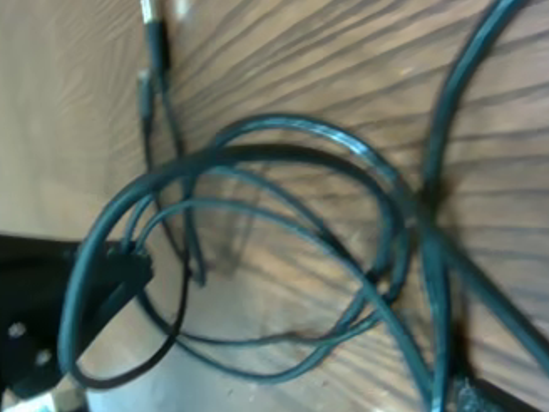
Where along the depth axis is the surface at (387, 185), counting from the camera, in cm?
16.8

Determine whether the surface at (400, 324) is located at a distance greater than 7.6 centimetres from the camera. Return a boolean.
True

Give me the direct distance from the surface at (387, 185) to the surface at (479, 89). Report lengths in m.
0.042

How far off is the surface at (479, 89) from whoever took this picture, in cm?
13.6

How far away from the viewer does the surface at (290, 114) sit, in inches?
8.1

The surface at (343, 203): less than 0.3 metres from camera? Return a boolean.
True

